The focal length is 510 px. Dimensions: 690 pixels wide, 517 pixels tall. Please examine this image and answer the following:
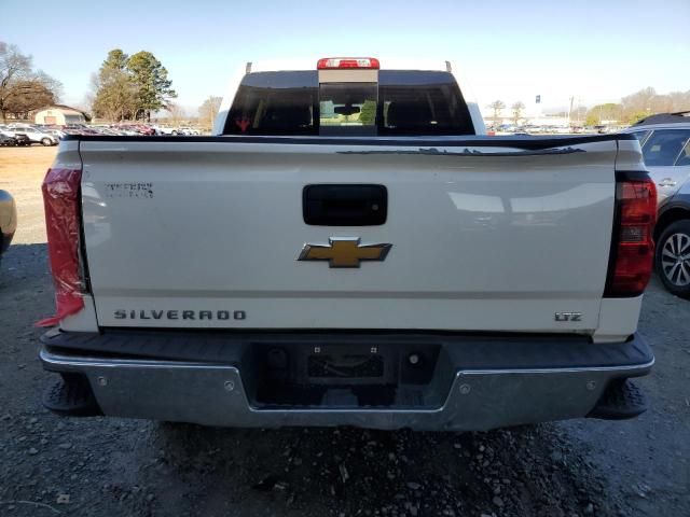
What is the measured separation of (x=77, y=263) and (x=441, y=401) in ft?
5.04

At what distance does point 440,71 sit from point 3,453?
4.02 metres

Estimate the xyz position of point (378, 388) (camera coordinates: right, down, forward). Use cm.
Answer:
(14, 55, 216)

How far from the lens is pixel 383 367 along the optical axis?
7.04 feet

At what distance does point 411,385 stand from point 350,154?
993mm

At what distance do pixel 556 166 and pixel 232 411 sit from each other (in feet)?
5.18

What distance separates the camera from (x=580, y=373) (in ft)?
6.40

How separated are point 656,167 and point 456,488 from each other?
5393mm

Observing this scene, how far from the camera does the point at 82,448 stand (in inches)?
114

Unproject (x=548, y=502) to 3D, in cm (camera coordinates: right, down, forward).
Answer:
(99, 119, 249)

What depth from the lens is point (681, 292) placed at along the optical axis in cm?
562

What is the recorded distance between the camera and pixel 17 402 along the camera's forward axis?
3396mm

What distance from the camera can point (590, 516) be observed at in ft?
7.89

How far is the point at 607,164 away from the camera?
76.6 inches

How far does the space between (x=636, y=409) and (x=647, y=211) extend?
2.66ft

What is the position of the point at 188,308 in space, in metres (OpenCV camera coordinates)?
(-0.64, 0.20, 2.07)

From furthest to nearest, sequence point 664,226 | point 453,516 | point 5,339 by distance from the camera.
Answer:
point 664,226
point 5,339
point 453,516

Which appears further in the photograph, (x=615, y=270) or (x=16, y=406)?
(x=16, y=406)

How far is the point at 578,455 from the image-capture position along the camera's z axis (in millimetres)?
2893

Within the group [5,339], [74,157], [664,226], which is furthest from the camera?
[664,226]

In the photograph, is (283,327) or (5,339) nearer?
(283,327)

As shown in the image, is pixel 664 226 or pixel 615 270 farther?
pixel 664 226

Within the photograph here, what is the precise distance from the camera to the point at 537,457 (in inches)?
112
